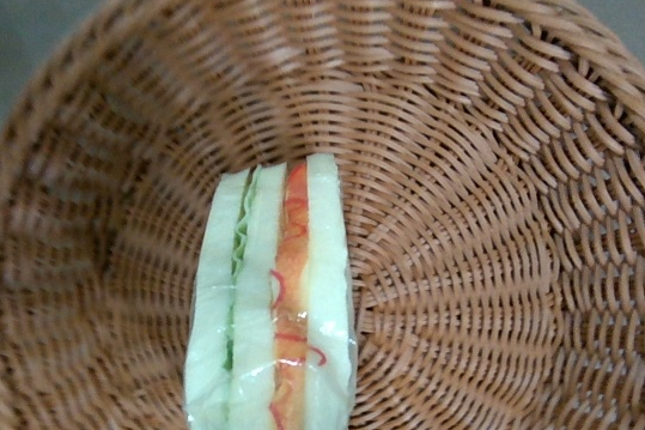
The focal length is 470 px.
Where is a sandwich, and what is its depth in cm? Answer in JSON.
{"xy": [272, 385], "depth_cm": 13.0}
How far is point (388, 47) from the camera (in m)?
0.195
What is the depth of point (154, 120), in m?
0.206
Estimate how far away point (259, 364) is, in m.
0.133
